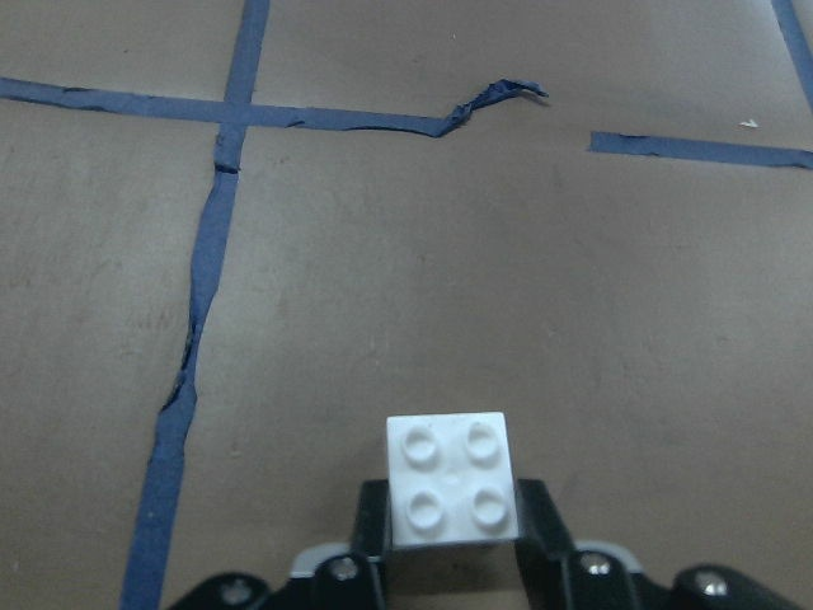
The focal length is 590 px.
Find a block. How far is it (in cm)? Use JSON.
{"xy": [450, 460], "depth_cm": 14.7}
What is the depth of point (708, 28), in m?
0.266
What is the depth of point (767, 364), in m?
0.194
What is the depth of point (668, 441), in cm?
18.0
